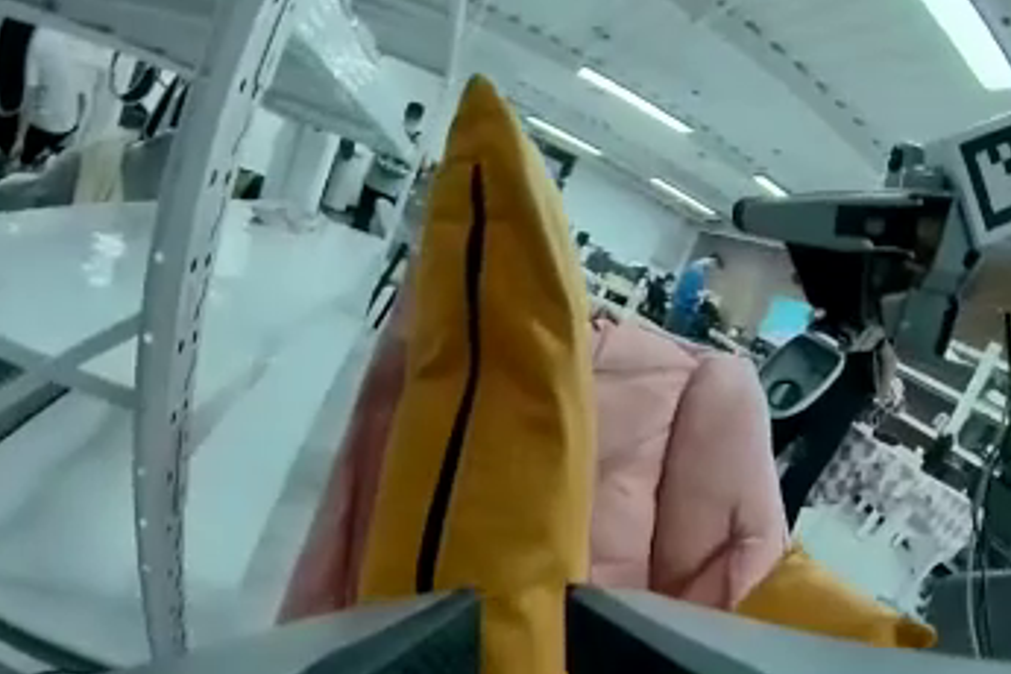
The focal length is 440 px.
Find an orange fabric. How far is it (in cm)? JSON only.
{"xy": [484, 487], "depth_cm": 23.7}
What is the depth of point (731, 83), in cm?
320.1
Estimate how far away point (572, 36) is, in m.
3.680
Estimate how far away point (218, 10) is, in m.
0.190
